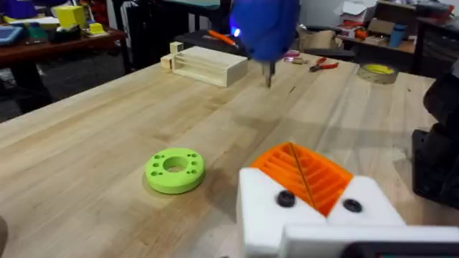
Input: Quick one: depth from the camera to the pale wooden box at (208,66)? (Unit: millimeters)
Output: approx. 697 millimeters
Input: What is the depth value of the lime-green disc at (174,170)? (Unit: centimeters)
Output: approx. 41 centimeters
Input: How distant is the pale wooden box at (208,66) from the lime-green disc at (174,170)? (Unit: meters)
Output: approx. 0.37 meters
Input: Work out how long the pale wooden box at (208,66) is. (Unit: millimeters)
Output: approx. 213 millimeters
